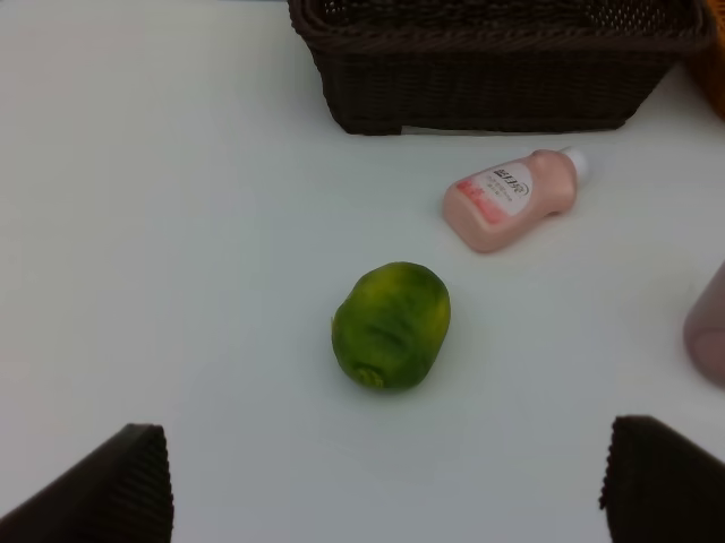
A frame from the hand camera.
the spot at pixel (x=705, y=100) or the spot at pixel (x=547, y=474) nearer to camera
spot at pixel (x=547, y=474)
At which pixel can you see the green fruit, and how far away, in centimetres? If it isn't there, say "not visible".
(x=392, y=326), 36 cm
